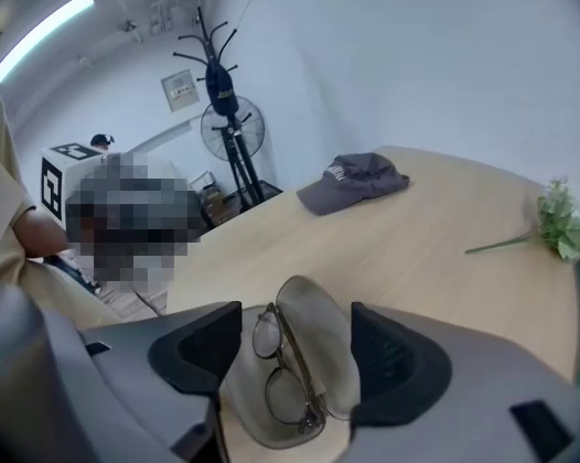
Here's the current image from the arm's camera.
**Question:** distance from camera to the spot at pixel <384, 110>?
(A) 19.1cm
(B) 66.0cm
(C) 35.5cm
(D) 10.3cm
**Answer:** B

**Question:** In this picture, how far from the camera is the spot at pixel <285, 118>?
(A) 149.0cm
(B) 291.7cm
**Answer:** A

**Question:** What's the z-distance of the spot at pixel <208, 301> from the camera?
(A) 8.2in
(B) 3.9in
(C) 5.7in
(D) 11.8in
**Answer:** D

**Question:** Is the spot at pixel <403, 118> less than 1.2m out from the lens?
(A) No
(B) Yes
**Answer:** B

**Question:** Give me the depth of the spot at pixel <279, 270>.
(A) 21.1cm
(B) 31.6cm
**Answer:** B

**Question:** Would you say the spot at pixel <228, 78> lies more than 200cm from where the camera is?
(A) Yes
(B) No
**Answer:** B

